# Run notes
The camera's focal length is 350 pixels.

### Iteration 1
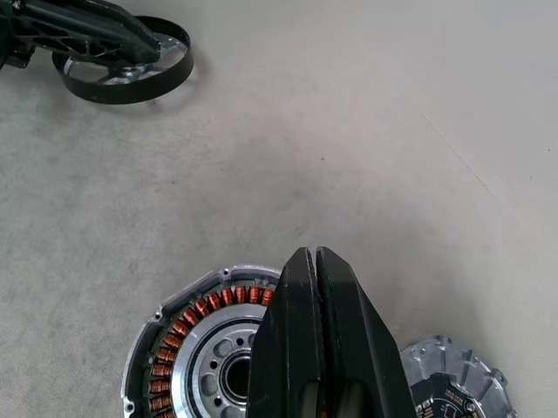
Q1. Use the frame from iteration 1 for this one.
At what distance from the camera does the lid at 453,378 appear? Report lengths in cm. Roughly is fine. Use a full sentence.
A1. The image puts the lid at 453,378 at a depth of 16 cm.

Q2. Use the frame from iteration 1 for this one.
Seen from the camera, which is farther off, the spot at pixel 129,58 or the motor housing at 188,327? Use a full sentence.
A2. Between the motor housing at 188,327 and the spot at pixel 129,58, the one that lies farther from the camera is the spot at pixel 129,58.


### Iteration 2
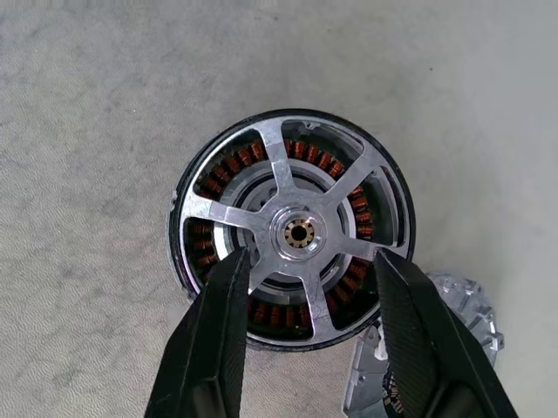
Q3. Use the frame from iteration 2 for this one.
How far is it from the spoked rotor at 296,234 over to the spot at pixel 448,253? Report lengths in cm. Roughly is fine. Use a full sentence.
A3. As the crow flies, the spoked rotor at 296,234 to the spot at pixel 448,253 is 11 cm.


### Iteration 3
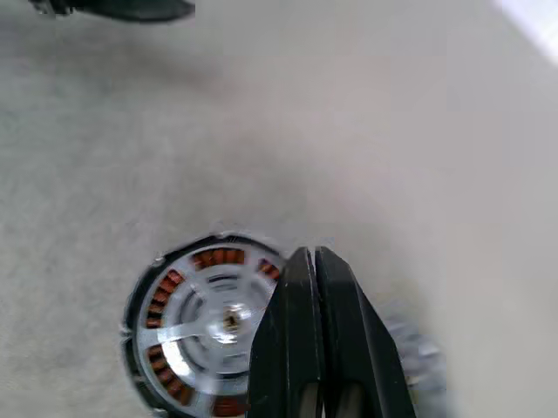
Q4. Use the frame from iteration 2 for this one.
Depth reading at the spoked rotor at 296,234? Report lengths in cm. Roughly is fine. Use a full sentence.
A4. As far as I can tell, the spoked rotor at 296,234 is 11 cm from the camera.


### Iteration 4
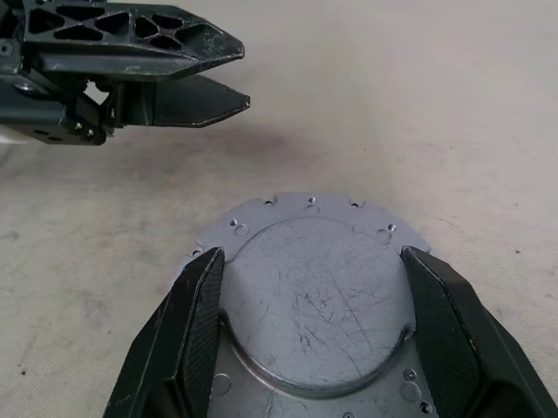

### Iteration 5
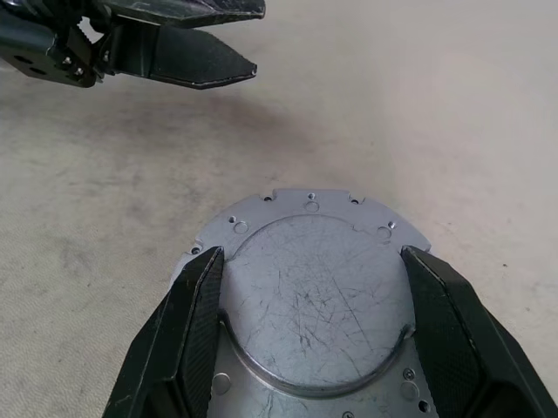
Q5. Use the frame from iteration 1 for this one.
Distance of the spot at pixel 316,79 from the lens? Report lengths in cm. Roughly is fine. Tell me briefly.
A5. The depth of the spot at pixel 316,79 is 26 cm.


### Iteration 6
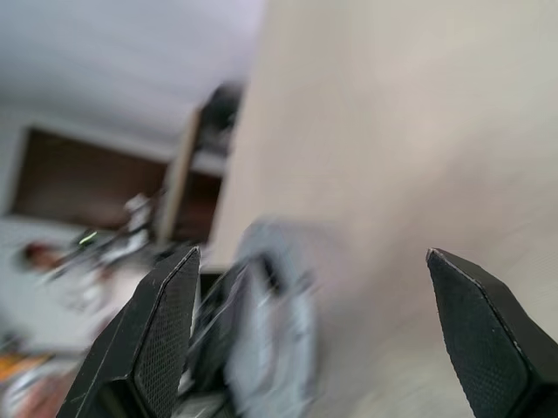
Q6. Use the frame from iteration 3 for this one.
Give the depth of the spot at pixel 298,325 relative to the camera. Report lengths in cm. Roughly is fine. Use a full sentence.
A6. The z-distance from the camera to the spot at pixel 298,325 is 7 cm.

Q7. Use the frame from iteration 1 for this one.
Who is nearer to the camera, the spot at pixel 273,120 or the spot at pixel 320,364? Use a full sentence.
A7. Between the spot at pixel 273,120 and the spot at pixel 320,364, the one that comes first in depth is the spot at pixel 320,364.

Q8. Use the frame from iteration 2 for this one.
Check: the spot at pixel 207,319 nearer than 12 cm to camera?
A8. Yes.

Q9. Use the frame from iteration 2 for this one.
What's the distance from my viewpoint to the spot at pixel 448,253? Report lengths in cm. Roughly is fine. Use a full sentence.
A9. The z-distance from the camera to the spot at pixel 448,253 is 18 cm.

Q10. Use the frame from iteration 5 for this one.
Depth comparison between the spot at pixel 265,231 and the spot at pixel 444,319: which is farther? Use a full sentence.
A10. Measured from the camera, the farther of the spot at pixel 265,231 and the spot at pixel 444,319 is the spot at pixel 265,231.

